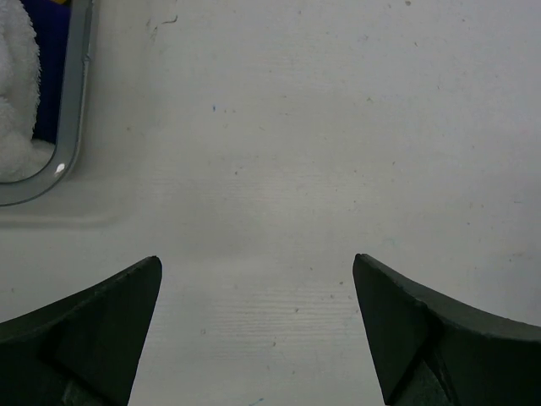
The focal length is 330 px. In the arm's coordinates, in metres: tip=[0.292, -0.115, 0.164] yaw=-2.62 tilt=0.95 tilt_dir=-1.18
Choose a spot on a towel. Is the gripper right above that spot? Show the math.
Towel: at (23, 156)
Spot straight below the gripper: (233, 249)
Gap right in the picture ≈ -0.136 m
Gap up in the picture ≈ 0.060 m
Picture right, in the arm's axes = (cos(yaw), sin(yaw)) = (cos(-2.62), sin(-2.62)) = (-0.867, -0.498)
Picture up, in the arm's axes = (-sin(yaw), cos(yaw)) = (0.498, -0.867)
Move = gap right × picture right + gap up × picture up = -0.136 × (-0.867, -0.498) + 0.060 × (0.498, -0.867) = (0.148, 0.016) m
New position = tip + move = (0.292, -0.115) + (0.148, 0.016) = (0.440, -0.099) m
Length of the move = √(0.148² + 0.016²) = 0.149 m
Lined up (within 0.02 m)? 0.149 ≥ 0.02, so no
